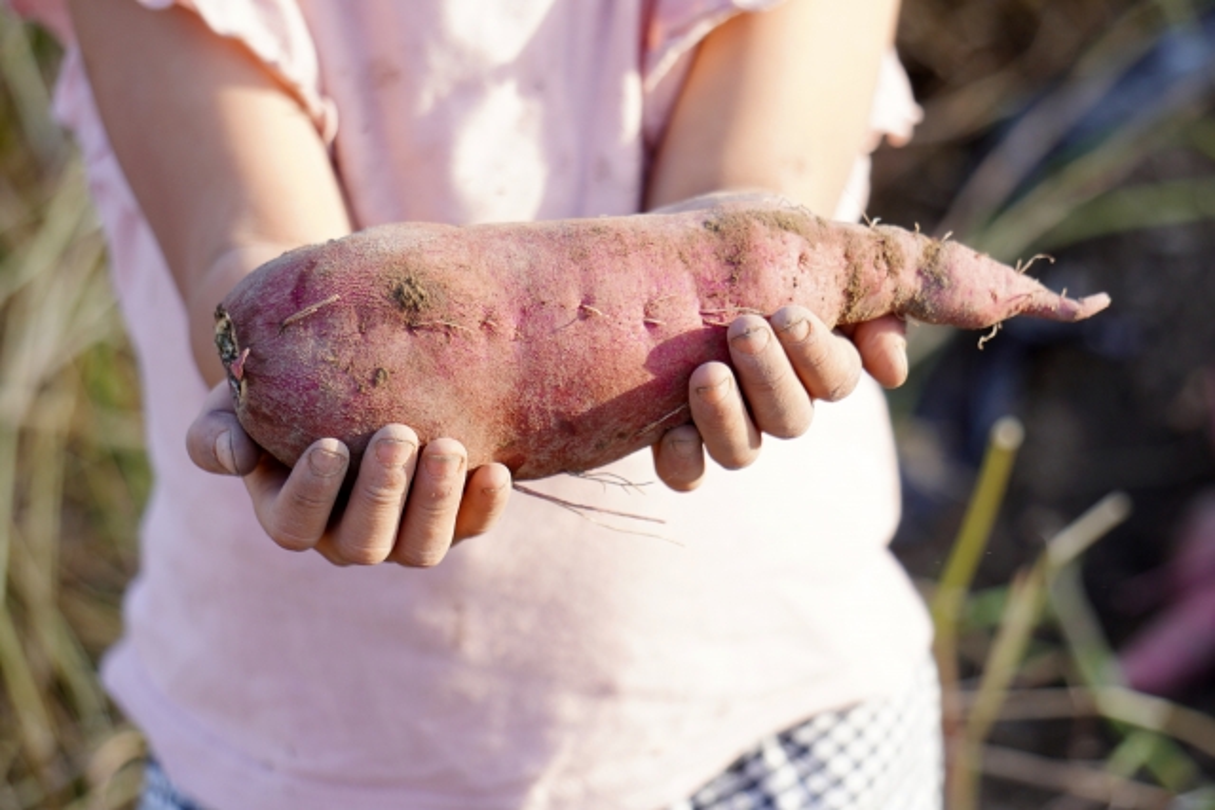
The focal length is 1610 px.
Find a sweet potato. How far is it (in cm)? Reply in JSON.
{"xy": [566, 323], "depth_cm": 40.2}
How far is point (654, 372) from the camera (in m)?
0.41
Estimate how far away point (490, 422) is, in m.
0.40
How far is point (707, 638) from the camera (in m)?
0.45
